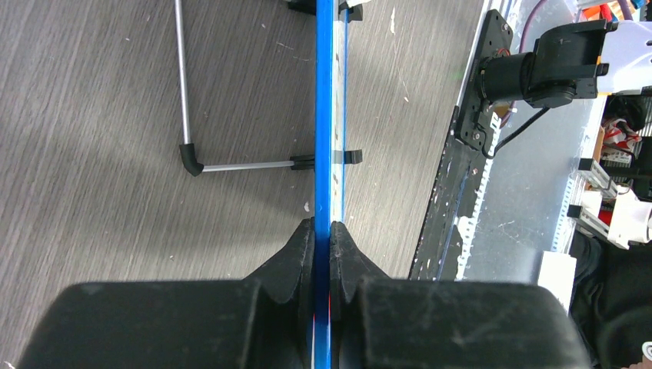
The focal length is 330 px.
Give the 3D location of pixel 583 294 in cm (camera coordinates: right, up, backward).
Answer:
(83.3, -34.6, -105.9)

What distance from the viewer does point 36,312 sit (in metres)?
0.22

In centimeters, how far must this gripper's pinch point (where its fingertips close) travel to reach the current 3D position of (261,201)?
16.7

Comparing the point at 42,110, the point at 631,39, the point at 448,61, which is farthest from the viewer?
the point at 448,61

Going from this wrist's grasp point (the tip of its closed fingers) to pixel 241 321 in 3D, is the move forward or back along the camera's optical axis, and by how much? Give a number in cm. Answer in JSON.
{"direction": "back", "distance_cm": 11.7}

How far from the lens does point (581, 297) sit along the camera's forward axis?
1.06 metres

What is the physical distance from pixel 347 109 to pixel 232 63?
12.9 cm

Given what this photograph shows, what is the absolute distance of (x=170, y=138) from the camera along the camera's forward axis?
25.4 cm

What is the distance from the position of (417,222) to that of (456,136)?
13.7 cm

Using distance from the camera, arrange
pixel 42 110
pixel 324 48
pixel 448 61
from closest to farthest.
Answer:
pixel 324 48, pixel 42 110, pixel 448 61

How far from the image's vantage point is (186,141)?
0.838 ft

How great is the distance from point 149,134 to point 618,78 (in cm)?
46.5

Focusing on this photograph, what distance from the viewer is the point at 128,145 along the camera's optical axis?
23.8cm

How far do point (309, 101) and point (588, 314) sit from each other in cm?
121.9

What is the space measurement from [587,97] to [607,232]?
27.54 inches

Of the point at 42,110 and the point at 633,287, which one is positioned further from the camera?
the point at 633,287

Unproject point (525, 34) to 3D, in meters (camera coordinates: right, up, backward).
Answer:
(0.334, 0.255, -0.549)

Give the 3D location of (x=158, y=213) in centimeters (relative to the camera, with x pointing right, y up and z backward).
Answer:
(-12.9, -2.1, -25.6)

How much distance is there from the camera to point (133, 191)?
0.24 m

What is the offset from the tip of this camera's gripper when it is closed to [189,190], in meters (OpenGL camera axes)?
(-0.107, 0.015, -0.117)

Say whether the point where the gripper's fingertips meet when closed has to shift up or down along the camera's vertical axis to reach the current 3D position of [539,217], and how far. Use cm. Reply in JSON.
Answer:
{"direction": "down", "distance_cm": 4.5}

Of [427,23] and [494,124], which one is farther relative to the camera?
[494,124]

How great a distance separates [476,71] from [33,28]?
0.48 meters

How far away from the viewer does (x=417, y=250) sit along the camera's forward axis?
453mm

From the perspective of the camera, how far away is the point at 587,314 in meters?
1.05

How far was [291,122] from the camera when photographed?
315 mm

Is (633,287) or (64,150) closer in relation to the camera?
(64,150)
